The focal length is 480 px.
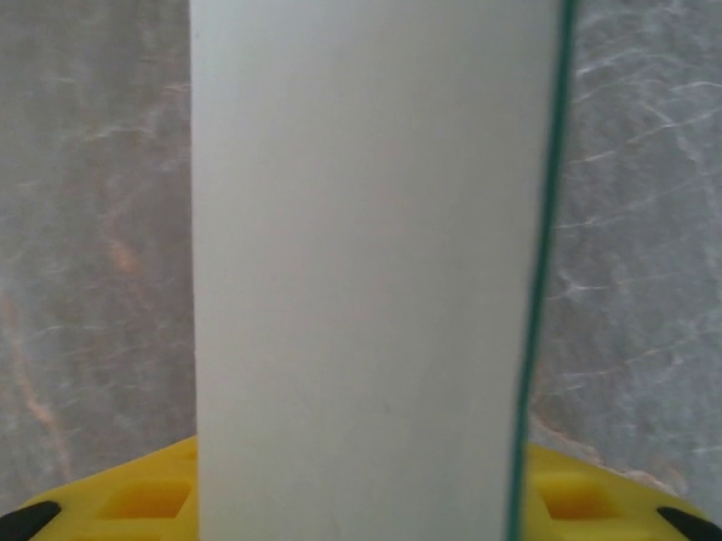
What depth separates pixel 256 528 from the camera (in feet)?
0.204

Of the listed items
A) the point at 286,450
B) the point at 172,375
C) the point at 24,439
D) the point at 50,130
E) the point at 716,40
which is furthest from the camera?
the point at 24,439

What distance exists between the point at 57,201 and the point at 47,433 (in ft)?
0.429

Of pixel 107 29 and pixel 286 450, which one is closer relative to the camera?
pixel 286 450

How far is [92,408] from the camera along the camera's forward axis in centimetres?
24.5

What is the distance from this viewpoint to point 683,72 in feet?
0.456

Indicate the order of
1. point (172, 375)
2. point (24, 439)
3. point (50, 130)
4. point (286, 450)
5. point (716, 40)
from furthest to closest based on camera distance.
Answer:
1. point (24, 439)
2. point (50, 130)
3. point (172, 375)
4. point (716, 40)
5. point (286, 450)

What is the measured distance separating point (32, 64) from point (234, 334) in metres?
0.267

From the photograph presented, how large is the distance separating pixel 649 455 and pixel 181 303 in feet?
0.624

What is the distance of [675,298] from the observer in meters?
0.144

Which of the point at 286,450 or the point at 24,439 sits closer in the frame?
the point at 286,450

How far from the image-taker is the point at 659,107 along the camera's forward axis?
0.142 metres

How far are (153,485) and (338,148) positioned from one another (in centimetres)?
5.6

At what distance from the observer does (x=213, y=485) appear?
62 millimetres

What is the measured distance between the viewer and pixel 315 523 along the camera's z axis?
0.201 ft

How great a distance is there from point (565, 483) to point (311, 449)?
3.9 centimetres

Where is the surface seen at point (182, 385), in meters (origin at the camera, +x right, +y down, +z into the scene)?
(-0.084, 0.054, 0.220)

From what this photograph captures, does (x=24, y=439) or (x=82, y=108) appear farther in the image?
(x=24, y=439)

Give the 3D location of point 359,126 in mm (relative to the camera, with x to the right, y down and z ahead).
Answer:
(0, -17, 56)

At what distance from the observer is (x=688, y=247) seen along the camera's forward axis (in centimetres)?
14.1

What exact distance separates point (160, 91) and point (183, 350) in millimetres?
119

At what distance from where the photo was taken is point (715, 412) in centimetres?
14.2

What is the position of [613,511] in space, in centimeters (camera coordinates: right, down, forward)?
(3.3, 3.1, 6.2)
